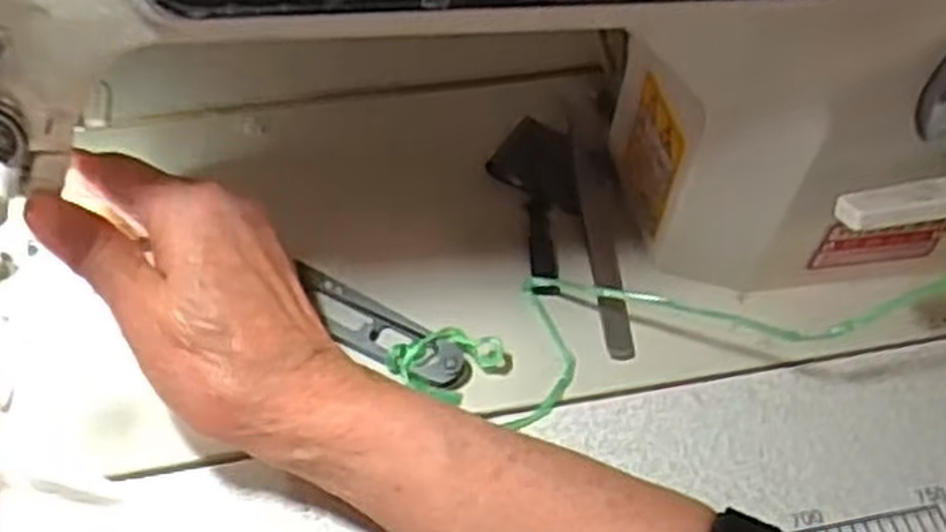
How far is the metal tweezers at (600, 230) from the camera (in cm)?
40.3
